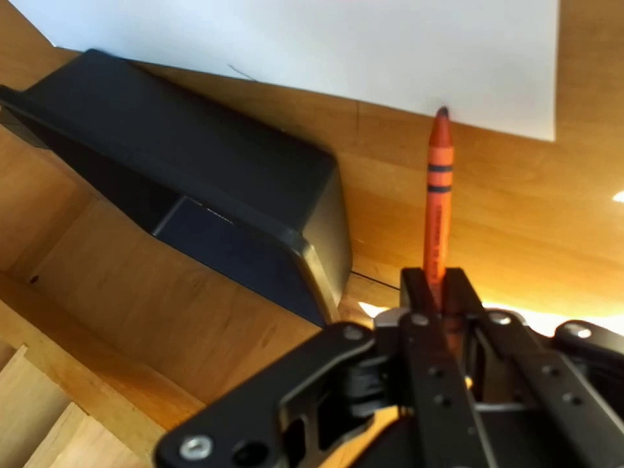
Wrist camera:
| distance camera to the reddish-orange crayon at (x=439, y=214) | 0.147 m |
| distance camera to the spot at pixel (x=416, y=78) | 0.144 m |
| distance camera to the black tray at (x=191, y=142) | 0.213 m |
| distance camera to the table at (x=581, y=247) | 0.174 m |
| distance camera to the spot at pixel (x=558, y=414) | 0.081 m |
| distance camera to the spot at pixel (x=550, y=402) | 0.084 m |
